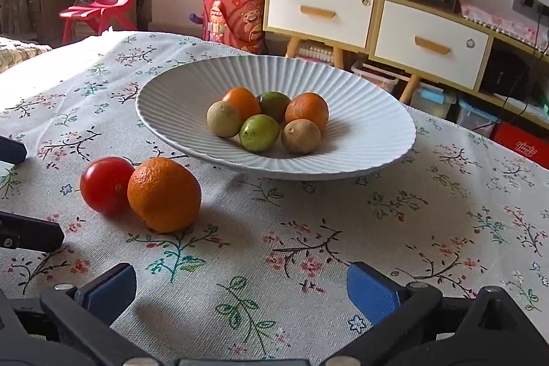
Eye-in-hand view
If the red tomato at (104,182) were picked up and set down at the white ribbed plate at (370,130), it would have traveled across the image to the right.
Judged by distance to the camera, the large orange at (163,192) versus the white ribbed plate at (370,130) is closer.
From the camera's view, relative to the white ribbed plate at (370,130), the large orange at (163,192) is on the left.
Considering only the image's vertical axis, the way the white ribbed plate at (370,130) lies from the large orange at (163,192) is up.
